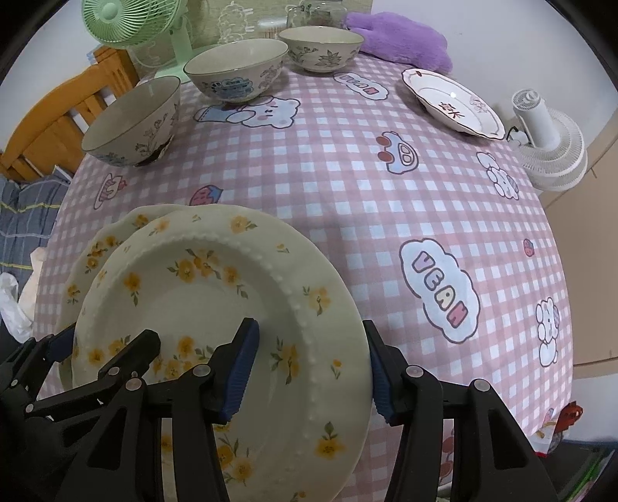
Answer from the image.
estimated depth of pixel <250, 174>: 0.202 m
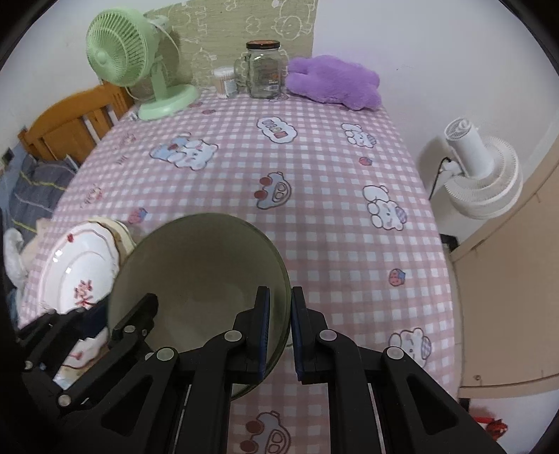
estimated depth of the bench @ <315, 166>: 0.318 m
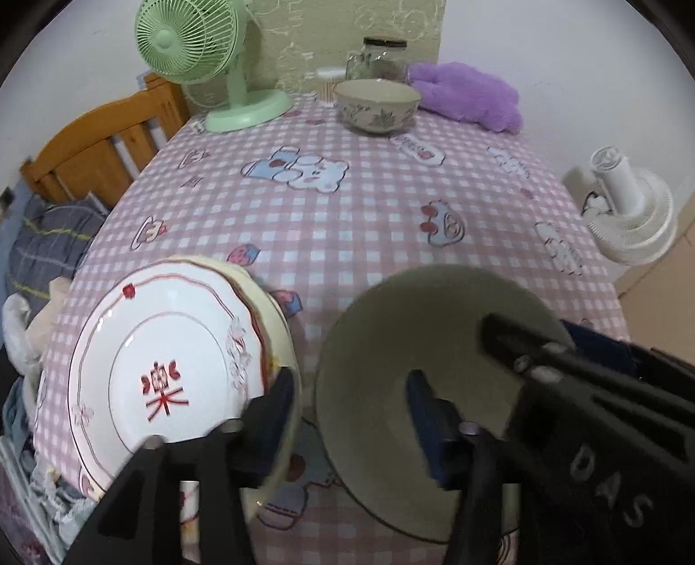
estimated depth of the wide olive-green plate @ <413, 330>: 0.133 m
